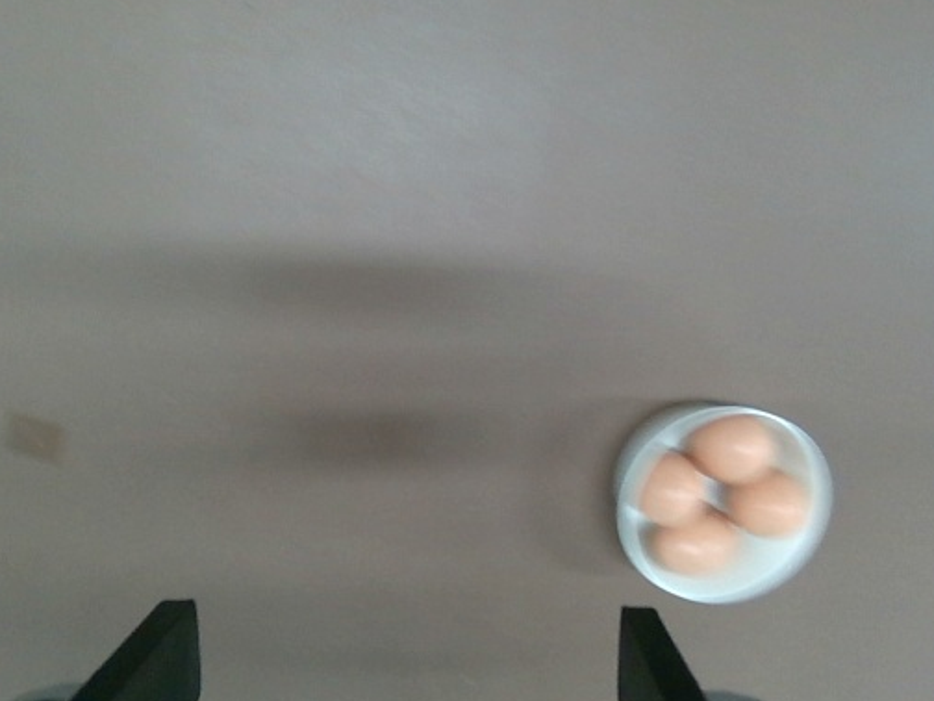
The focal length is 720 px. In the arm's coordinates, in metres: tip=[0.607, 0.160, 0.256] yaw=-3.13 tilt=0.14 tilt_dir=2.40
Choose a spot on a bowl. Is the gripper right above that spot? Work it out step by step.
Bowl: pixel (723, 501)
Where the gripper would land: (393, 369)
Error right in the picture: about 0.194 m
Error up in the picture: about -0.083 m
Picture right, in the arm's axes = (cos(yaw), sin(yaw)) = (cos(-3.13), sin(-3.13)) = (-1.000, -0.012)
Picture up, in the arm's axes = (-sin(yaw), cos(yaw)) = (0.012, -1.000)
Move = error right * picture right + error up * picture up = 0.194 * (-1.000, -0.012) + (-0.083) * (0.012, -1.000) = (-0.195, 0.081) m
Goal = tip + move = (0.607, 0.160) + (-0.195, 0.081) = (0.412, 0.241) m
Length of the move = sqrt((-0.195)^2 + 0.081^2) = 0.211 m
Lined up (within 0.02 m)? 0.211 >= 0.02, so no
